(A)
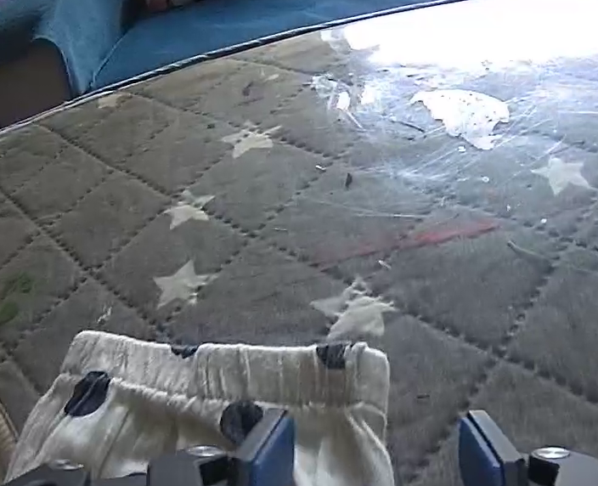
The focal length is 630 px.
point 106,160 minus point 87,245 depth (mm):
52
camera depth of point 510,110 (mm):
270
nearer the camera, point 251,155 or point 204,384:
point 204,384
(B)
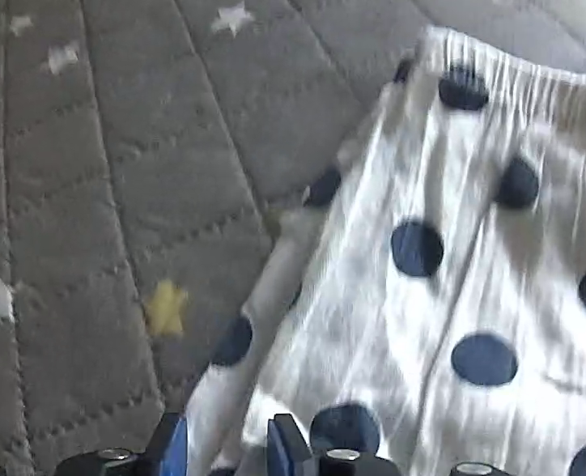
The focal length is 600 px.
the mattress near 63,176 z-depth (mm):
280
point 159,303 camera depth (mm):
231
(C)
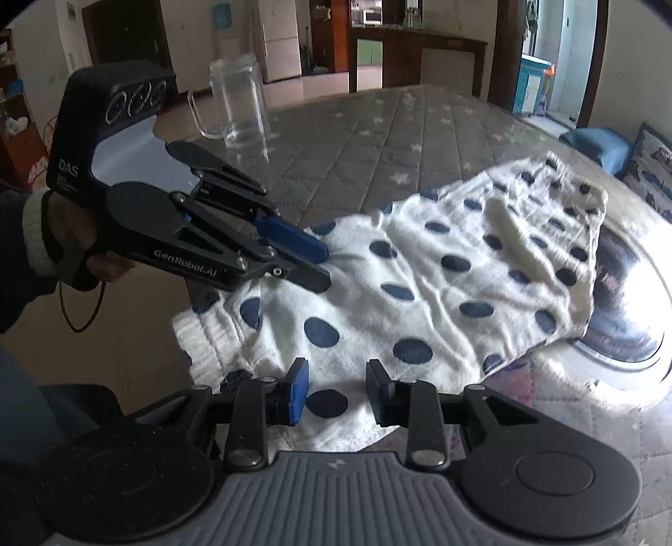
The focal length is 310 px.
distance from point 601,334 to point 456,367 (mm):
191
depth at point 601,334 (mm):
226
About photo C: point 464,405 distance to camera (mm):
82
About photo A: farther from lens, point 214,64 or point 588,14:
point 214,64
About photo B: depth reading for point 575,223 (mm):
199
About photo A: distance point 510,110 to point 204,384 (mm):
180
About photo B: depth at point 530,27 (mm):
293
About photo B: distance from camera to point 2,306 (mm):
241
